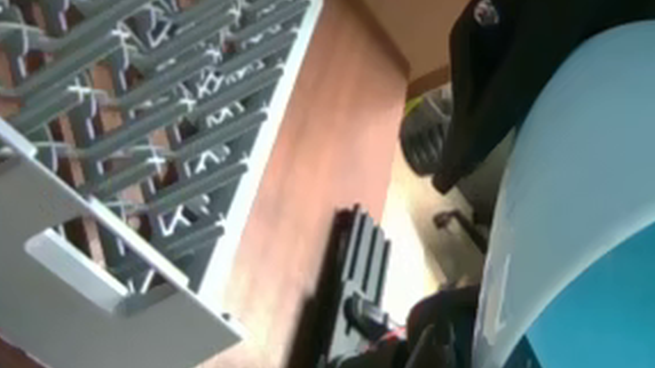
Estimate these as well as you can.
- straight-line distance the surface at column 246, row 106 to the surface at column 395, row 307 (centimetres): 23.7
- the surface at column 106, row 156 depth value (centimetres): 49.7
- greater camera distance (the surface at column 395, row 307, the surface at column 108, row 142): surface at column 395, row 307
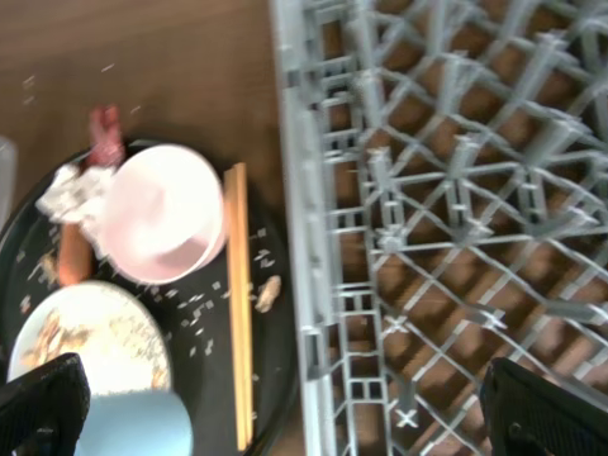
- straight-line distance the surface at column 8, row 77 to the surface at column 503, row 107 (centimetres): 55.7
- the surface at column 526, row 90 depth value (centimetres): 30.7
- greater camera distance (the surface at column 238, row 241, the surface at column 8, row 77): surface at column 8, row 77
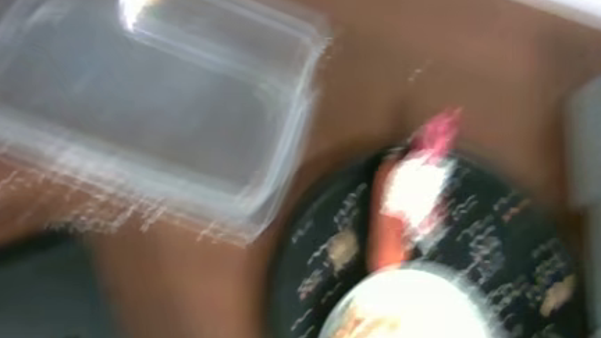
- straight-line distance the surface at column 17, row 43 to the surface at column 150, row 28 (centimetres): 13.1
- the surface at column 559, row 210 depth value (centimetres): 53.6
- greater camera distance (the surface at column 17, row 43, the surface at column 70, row 298): surface at column 17, row 43
